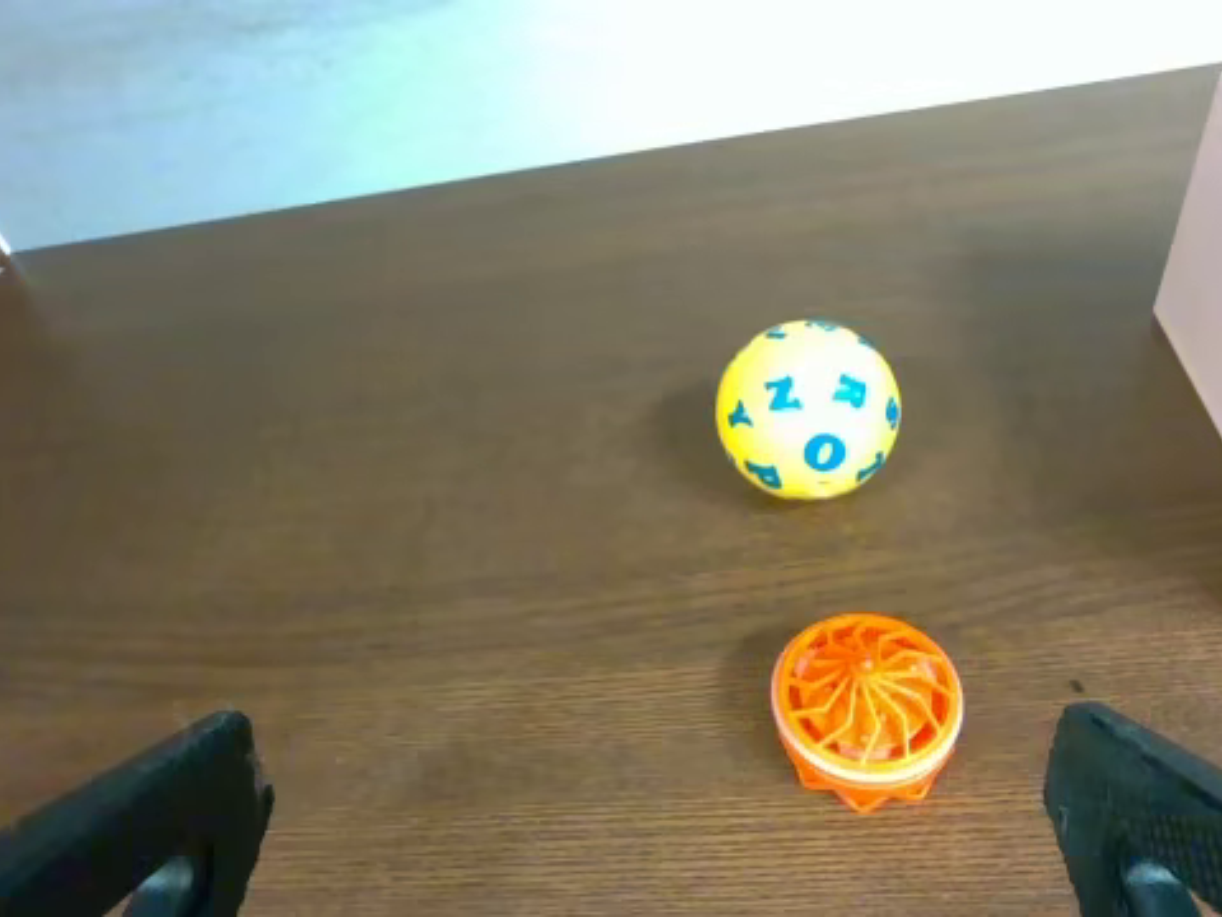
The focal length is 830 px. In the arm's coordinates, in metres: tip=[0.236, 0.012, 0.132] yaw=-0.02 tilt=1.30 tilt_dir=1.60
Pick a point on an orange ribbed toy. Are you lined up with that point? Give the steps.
Orange ribbed toy: pixel (861, 686)
Going straight down, the gripper lands: below the image
Error right in the image: about 0.036 m
Error up in the image: about 0.078 m
Image right, in the arm's axes = (cos(yaw), sin(yaw)) = (cos(-0.02), sin(-0.02)) = (1.000, -0.020)
Image up, in the arm's axes = (-sin(yaw), cos(yaw)) = (0.020, 1.000)
Move = error right * image right + error up * image up = 0.036 * (1.000, -0.020) + 0.078 * (0.020, 1.000) = (0.038, 0.077) m
Target = tip + move = (0.236, 0.012) + (0.038, 0.077) = (0.274, 0.089) m
Length of the move = sqrt(0.038^2 + 0.077^2) = 0.086 m
Lined up (within 0.02 m)? 0.086 >= 0.02, so no
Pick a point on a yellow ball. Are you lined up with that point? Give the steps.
Yellow ball: pixel (805, 385)
Going straight down, the gripper lands: below the image
Error right in the image: about 0.035 m
Error up in the image: about 0.173 m
Image right, in the arm's axes = (cos(yaw), sin(yaw)) = (cos(-0.02), sin(-0.02)) = (1.000, -0.020)
Image up, in the arm's axes = (-sin(yaw), cos(yaw)) = (0.020, 1.000)
Move = error right * image right + error up * image up = 0.035 * (1.000, -0.020) + 0.173 * (0.020, 1.000) = (0.038, 0.172) m
Target = tip + move = (0.236, 0.012) + (0.038, 0.172) = (0.274, 0.184) m
Length of the move = sqrt(0.038^2 + 0.172^2) = 0.176 m
Lined up (within 0.02 m)? 0.176 >= 0.02, so no
